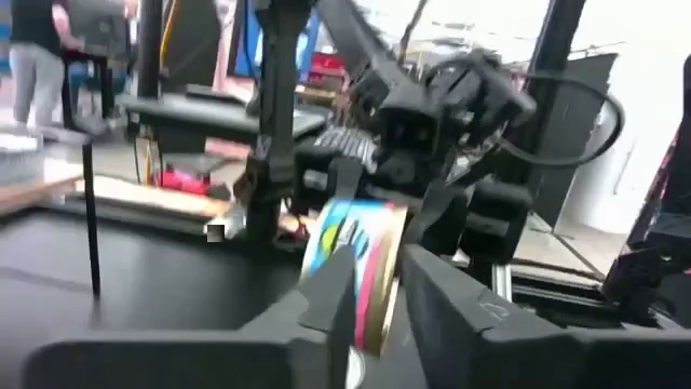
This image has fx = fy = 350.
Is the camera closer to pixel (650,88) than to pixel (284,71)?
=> no
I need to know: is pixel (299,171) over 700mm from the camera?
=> no
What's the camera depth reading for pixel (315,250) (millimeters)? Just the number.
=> 189
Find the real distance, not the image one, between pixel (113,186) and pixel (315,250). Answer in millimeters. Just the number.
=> 659
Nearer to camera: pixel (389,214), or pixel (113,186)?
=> pixel (389,214)
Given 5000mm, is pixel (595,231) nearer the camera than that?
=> yes
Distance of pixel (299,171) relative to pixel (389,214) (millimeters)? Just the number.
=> 137
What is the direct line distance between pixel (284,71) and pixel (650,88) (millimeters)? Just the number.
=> 3998
